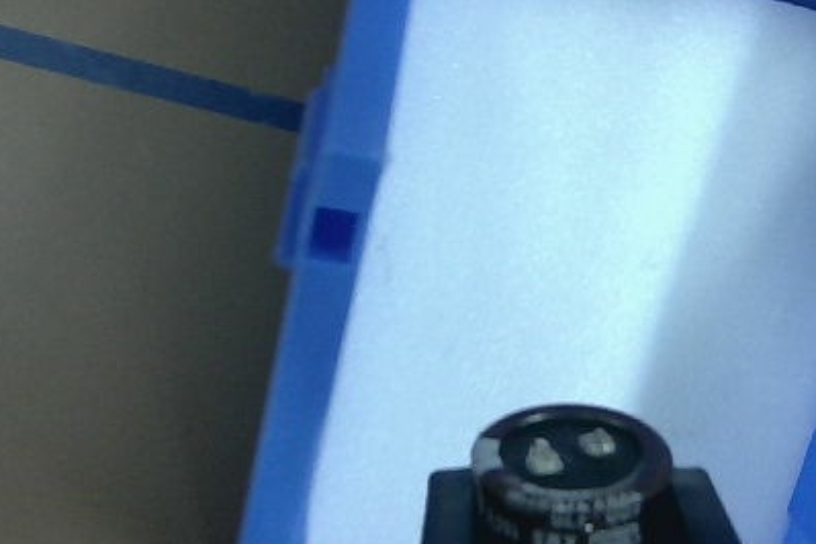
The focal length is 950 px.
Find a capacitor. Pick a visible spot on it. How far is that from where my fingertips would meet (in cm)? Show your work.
Where the fingertips would meet: at (569, 527), depth ≈ 16.0 cm
Capacitor: at (571, 479), depth ≈ 13.5 cm
Ahead = object depth - fingertip depth = 13.5 - 16.0 = -2.5 cm
Right of the fingertips ≈ -0.1 cm
Down from the fingertips ≈ -1.6 cm
Total distance = √(ahead² + right² + down²) = √((-2.5)² + (-0.1)² + (-1.6)²) = 3.0 cm
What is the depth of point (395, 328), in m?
0.311
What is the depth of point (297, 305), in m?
0.199
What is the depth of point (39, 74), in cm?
28.8
